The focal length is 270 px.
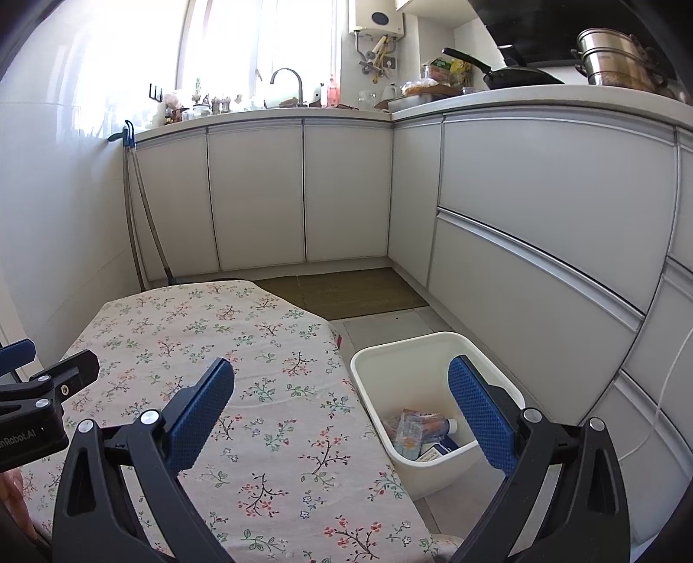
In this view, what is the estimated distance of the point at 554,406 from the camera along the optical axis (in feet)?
1.387

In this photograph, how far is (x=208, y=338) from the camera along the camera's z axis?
449mm

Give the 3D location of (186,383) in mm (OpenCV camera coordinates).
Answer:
(-241, 150, 345)

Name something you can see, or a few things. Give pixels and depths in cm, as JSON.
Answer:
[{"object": "brown floor mat", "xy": [346, 292], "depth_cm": 116.3}, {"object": "white cap", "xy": [452, 426], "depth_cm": 46.7}]

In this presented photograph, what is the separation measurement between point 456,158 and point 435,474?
0.808 meters

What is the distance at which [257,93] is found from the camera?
4.352 feet

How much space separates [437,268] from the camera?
0.916m

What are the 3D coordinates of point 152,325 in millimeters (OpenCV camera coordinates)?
(-397, 81, 456)

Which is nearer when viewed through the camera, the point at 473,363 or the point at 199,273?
the point at 473,363

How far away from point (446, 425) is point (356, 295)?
742 millimetres

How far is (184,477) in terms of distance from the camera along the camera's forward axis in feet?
0.685

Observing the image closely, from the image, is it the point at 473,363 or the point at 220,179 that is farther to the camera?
the point at 220,179

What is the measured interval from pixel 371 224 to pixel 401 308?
0.437 metres

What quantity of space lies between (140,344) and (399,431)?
1.776 feet

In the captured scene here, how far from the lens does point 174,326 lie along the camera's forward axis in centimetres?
46.1

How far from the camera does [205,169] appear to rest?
93.7cm

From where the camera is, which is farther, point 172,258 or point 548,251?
point 172,258

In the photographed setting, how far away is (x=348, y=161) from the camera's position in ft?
3.546
